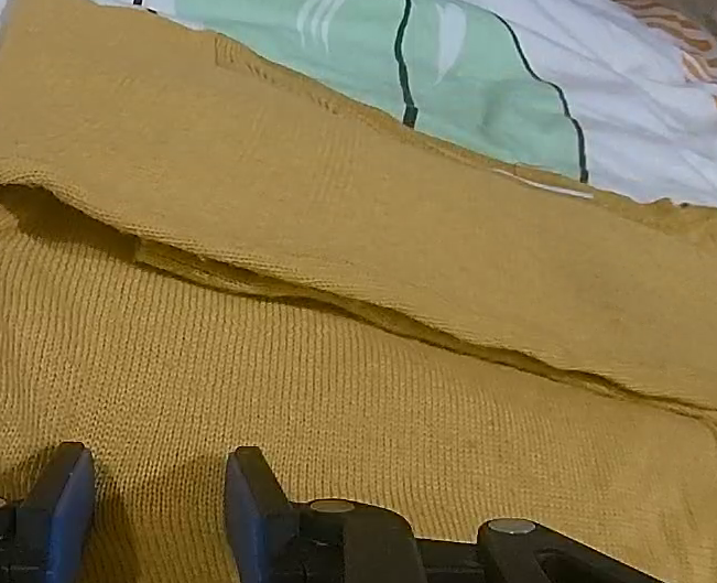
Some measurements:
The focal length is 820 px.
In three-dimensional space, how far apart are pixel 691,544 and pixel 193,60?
8.1 inches

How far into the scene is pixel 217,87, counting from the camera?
9.3 inches

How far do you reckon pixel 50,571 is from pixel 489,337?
5.1 inches

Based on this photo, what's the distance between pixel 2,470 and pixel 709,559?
6.4 inches

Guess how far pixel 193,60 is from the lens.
10.0 inches

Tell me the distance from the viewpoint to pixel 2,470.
4.7 inches

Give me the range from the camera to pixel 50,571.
3.5 inches

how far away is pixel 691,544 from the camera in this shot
7.2 inches

